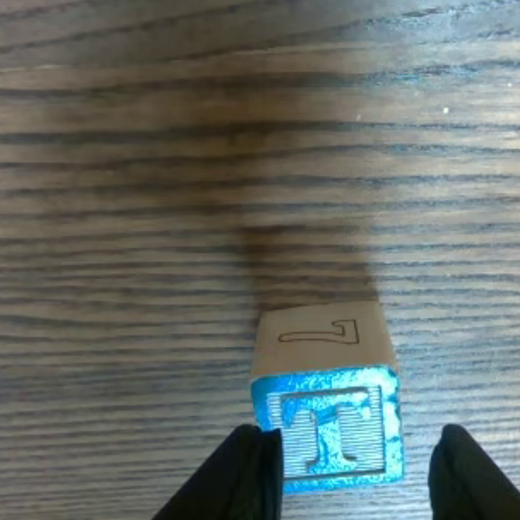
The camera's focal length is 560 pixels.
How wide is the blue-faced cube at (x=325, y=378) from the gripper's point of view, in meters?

about 0.028 m

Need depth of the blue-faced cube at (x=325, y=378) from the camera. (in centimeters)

about 10.6 cm

